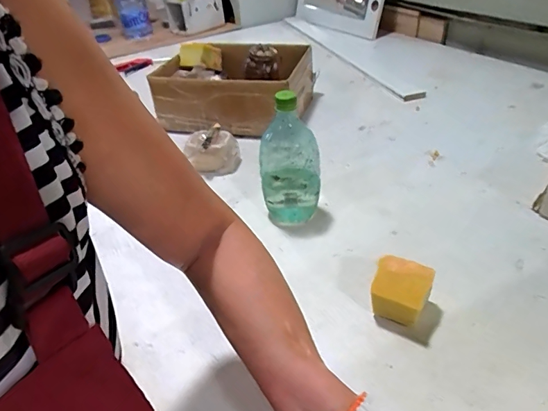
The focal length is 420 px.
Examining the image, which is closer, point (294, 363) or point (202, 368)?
point (294, 363)

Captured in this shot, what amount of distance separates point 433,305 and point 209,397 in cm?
29.2

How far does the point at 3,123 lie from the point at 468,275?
56.1 centimetres

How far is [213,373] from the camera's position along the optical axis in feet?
1.560

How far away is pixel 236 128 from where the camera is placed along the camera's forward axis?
2.992 ft

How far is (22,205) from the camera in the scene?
0.194 metres

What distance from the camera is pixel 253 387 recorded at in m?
0.460

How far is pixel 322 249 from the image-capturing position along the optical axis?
630 mm

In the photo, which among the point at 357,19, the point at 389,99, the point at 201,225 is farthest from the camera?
the point at 357,19

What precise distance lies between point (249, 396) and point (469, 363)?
24.8 cm

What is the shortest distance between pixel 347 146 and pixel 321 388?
628 millimetres

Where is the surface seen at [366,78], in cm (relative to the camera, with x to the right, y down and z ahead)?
(24.5, -33.7, 111.4)

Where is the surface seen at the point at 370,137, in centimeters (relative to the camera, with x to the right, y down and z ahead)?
(20.0, -14.1, 86.8)

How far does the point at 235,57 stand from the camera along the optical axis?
1.049 m

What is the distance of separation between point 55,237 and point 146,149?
0.091 metres

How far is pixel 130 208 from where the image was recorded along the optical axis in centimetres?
30.5

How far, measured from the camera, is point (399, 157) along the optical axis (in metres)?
0.820

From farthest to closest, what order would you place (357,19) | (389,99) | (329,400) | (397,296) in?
1. (357,19)
2. (389,99)
3. (397,296)
4. (329,400)

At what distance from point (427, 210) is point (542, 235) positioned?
0.530 ft

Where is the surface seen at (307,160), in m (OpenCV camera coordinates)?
(0.049, -0.066, 0.617)

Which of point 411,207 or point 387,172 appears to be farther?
point 387,172

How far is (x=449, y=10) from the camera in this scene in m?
1.326

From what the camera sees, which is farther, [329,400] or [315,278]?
[315,278]
